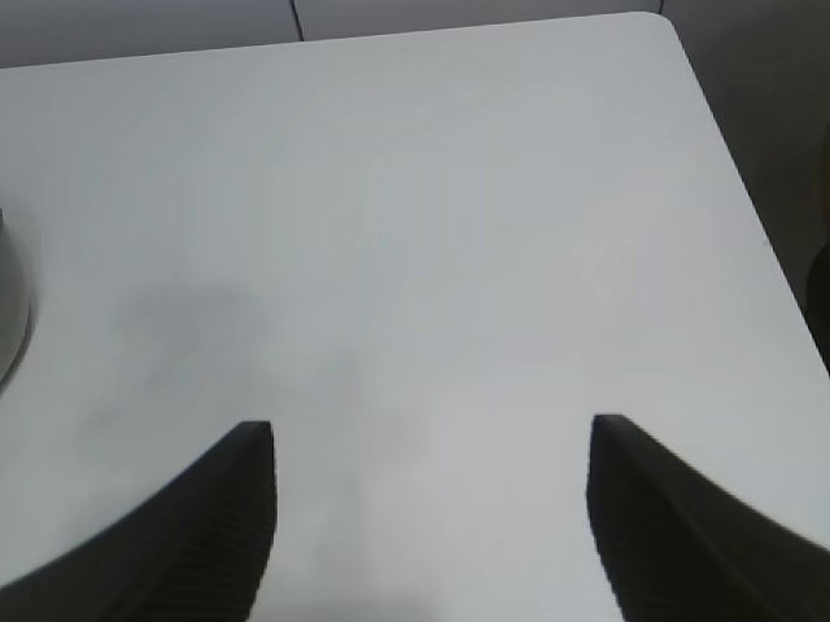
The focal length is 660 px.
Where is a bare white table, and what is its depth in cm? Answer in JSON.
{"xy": [415, 222], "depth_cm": 46.5}
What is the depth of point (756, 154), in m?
0.721
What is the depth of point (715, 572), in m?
0.076
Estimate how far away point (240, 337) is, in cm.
41.3
